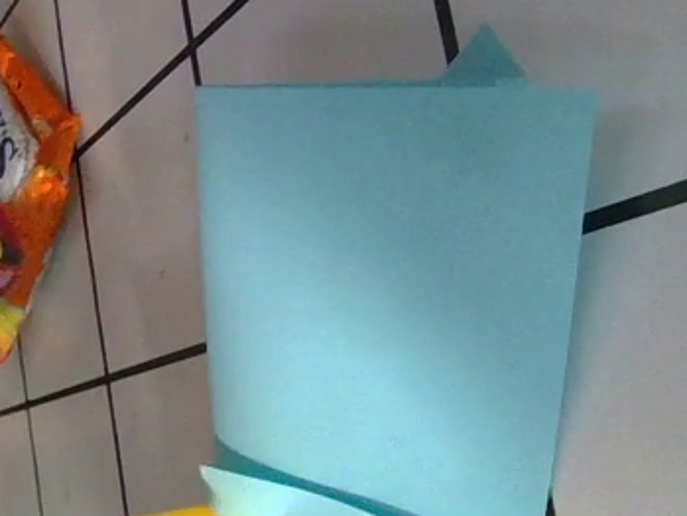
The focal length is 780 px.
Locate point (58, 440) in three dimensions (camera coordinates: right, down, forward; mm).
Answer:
(-139, 88, 359)

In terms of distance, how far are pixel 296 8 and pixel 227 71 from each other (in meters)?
0.04

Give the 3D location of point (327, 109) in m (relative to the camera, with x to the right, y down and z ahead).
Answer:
(-0.004, -0.034, 0.186)

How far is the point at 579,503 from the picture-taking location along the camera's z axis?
16.2 cm

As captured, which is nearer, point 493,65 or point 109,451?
point 493,65

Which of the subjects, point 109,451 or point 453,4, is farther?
point 109,451

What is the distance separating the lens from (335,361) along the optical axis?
0.645 ft

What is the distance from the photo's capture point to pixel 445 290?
0.581ft

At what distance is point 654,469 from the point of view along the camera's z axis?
151 millimetres

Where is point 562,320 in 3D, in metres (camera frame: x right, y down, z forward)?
(0.043, 0.013, 0.163)

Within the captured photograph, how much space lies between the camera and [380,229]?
0.18 metres

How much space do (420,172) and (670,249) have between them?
2.05 inches

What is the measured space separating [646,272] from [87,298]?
0.24 metres

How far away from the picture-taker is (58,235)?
35.3 centimetres

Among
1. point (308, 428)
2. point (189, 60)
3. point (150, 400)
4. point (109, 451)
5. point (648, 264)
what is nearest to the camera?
point (648, 264)

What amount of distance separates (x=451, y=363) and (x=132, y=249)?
6.43 inches

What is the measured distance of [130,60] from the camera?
11.76 inches

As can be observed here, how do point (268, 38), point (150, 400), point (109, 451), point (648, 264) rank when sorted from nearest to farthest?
1. point (648, 264)
2. point (268, 38)
3. point (150, 400)
4. point (109, 451)

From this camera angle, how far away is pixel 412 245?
0.18 metres

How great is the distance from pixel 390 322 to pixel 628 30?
0.08m

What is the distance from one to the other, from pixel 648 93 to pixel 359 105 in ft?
0.19

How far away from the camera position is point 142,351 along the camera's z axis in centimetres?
29.6
